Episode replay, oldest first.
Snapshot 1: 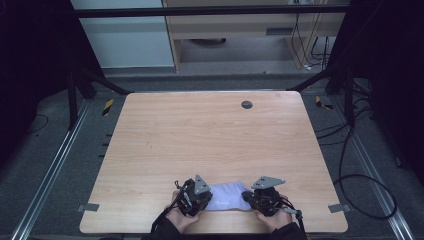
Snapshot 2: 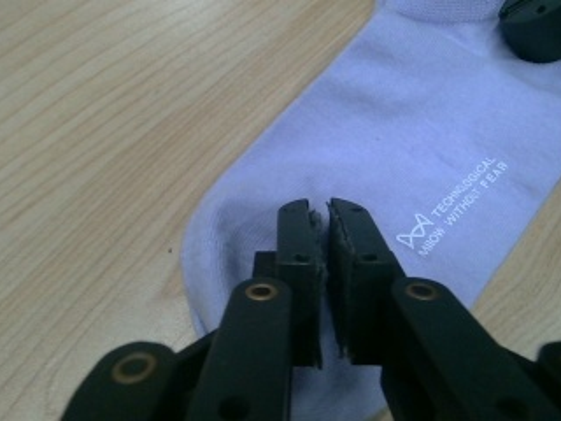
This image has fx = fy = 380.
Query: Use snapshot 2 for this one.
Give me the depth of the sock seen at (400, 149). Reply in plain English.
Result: The depth is 11.7 cm.
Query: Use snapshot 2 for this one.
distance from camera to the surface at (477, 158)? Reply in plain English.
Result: The surface at (477, 158) sits about 11.6 cm away.
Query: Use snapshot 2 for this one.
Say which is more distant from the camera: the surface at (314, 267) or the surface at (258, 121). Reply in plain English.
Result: the surface at (258, 121)
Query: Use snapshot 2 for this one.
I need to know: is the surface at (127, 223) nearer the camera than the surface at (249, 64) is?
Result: yes
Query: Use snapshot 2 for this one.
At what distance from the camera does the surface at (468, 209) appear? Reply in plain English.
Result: Estimated at 10.7 cm.
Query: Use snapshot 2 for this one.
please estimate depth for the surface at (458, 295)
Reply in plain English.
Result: The depth is 9.9 cm.
